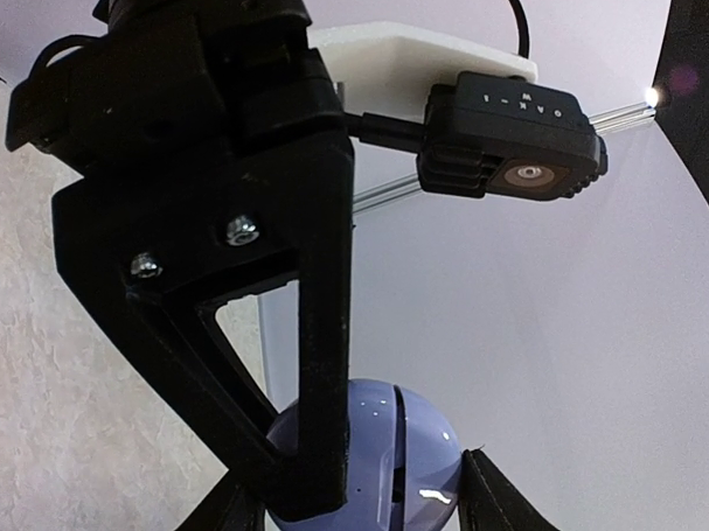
What's the distance from my viewpoint to the point at [46, 264]?
(a) 51.9 centimeters (b) 36.8 centimeters
b
What's the distance from my viewpoint to the point at [172, 463]?
(a) 45.3 centimeters (b) 86.7 centimeters
a
What's the distance from my viewpoint to the point at [489, 33]?
(a) 49.4 centimeters (b) 26.8 centimeters
a
What's the distance from my viewpoint to the point at [162, 244]?
(a) 7.0 centimeters (b) 20.1 centimeters (c) 4.1 centimeters (d) 11.8 centimeters
a
What's the distance from my viewpoint to the point at [623, 489]?
(a) 47.0 centimeters (b) 18.9 centimeters (c) 74.1 centimeters (d) 29.8 centimeters
a
What's the distance from my viewpoint to the point at [204, 132]?
(a) 3.8 centimeters (b) 6.7 centimeters
b
Quick one: depth of the point at [145, 403]?
(a) 209.1 centimeters (b) 45.3 centimeters (c) 449.2 centimeters (d) 97.3 centimeters
b
Measure how far the point at [46, 264] and the point at [145, 403] are from each other.
(a) 21.8 centimeters (b) 36.3 centimeters (c) 13.1 centimeters (d) 60.4 centimeters
a
